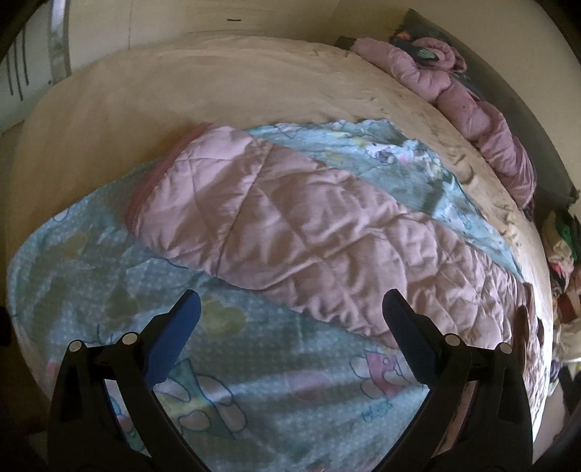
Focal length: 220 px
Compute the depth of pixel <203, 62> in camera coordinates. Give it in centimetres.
Roughly 35.2 cm.

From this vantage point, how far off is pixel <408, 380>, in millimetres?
144 mm.

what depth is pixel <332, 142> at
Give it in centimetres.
Maybe 30.6 cm.

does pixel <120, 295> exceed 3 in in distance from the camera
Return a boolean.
True

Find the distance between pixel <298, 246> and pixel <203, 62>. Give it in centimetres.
Estimated: 46.6 cm.

